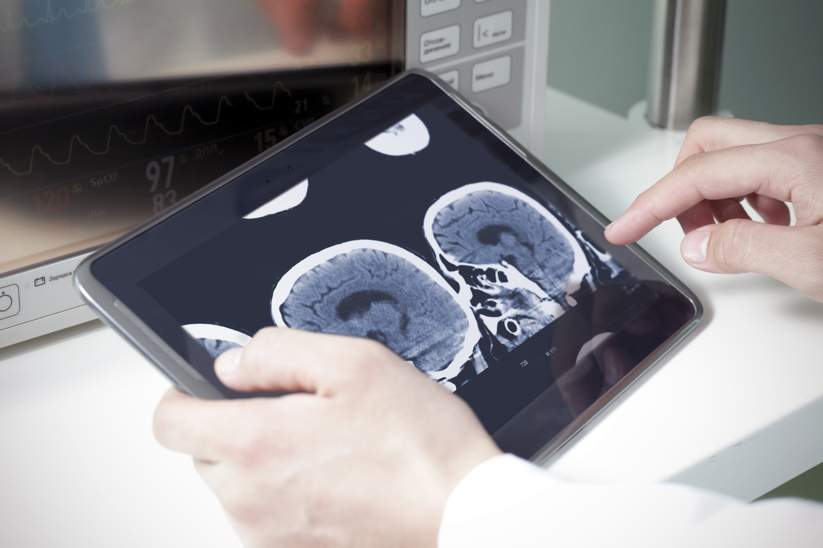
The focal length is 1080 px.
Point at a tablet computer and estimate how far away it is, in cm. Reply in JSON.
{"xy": [401, 268], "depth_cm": 48.3}
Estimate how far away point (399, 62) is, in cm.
56.6
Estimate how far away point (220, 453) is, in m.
0.396
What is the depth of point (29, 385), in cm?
49.2
